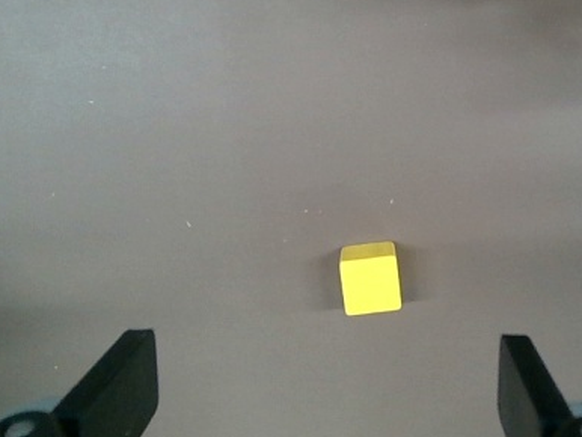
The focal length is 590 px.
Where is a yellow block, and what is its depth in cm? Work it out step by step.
Pixel: (370, 265)
Endpoints: (366, 245), (373, 312)
Size in pixels = sqrt((373 - 366)^2 + (312 - 245)^2) = 67 px
Real size: about 5.9 cm
Depth = focal length * real size / size in pixels = 590 * 5.9 / 67 = 52.0 cm
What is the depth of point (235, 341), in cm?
55.9
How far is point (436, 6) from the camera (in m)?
0.527
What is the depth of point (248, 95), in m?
0.535
